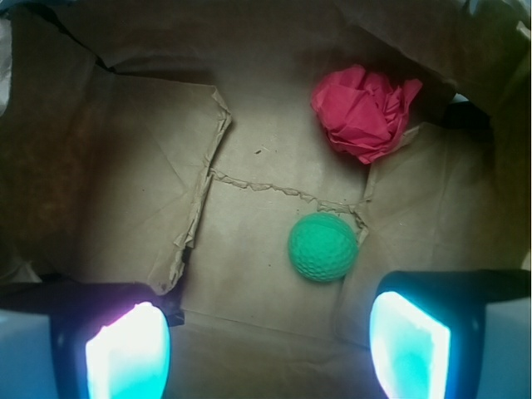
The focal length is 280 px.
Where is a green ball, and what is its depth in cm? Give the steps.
Location: (322, 241)
Edges: (293, 227), (350, 267)
Apparent size = √((350 - 293)² + (267 - 227)²) = 70 px
Real size ≈ 3.8 cm
Depth = focal length × real size / apparent size = 280 × 3.8 / 70 = 15.2 cm
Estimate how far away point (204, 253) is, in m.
0.183
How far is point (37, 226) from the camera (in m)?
0.167
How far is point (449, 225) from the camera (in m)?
0.167
